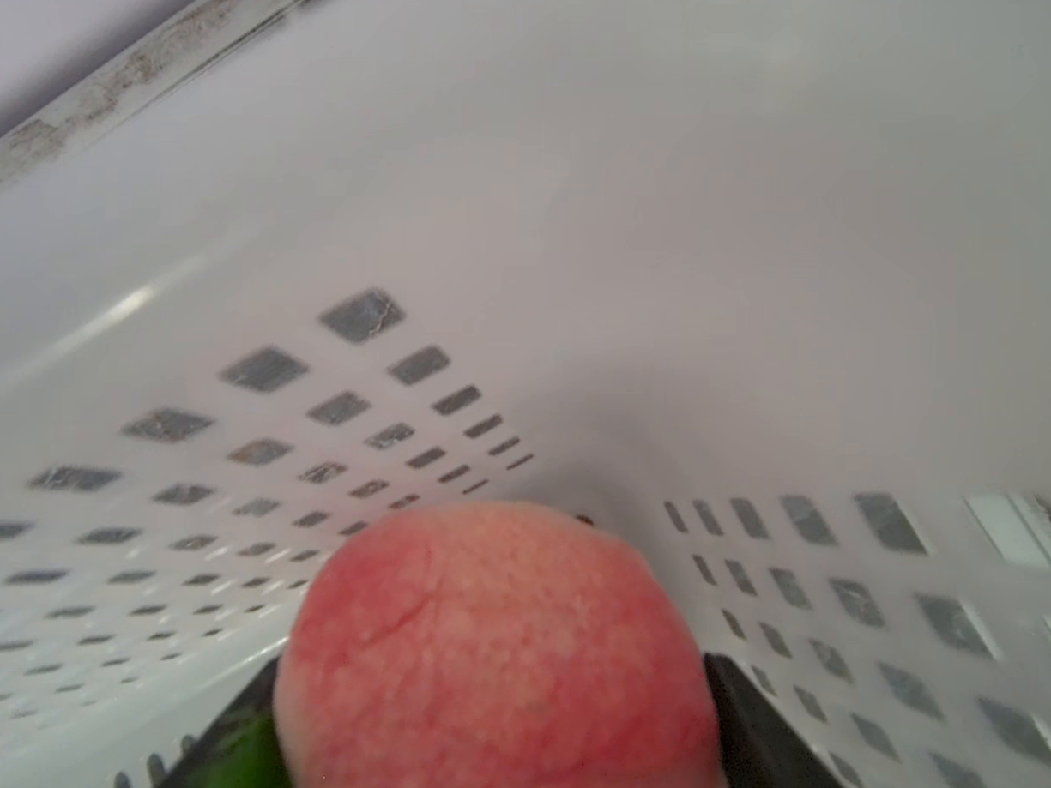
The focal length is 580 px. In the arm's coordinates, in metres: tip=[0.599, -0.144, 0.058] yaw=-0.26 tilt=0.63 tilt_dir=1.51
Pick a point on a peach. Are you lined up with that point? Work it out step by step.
Peach: pixel (498, 718)
Spot straight below the gripper: (520, 630)
Error right in the picture ≈ 0.005 m (as if seen from straight overhead; perspective puts the point's pixel left of the landing spot)
Error up in the picture ≈ 0.010 m (as if seen from straight overhead; perspective puts the point's pixel below the landing spot)
Picture right, in the arm's axes = (cos(yaw), sin(yaw)) = (cos(-0.26), sin(-0.26)) = (0.966, -0.257)
Picture up, in the arm's axes = (-sin(yaw), cos(yaw)) = (0.257, 0.966)
Move = error right * picture right + error up * picture up = 0.005 * (0.966, -0.257) + 0.010 * (0.257, 0.966) = (0.007, 0.008) m
New position = tip + move = (0.599, -0.144) + (0.007, 0.008) = (0.606, -0.136) m
Length of the move = sqrt(0.007^2 + 0.008^2) = 0.011 m
Lined up (within 0.02 m)? 0.011 < 0.02, so yes
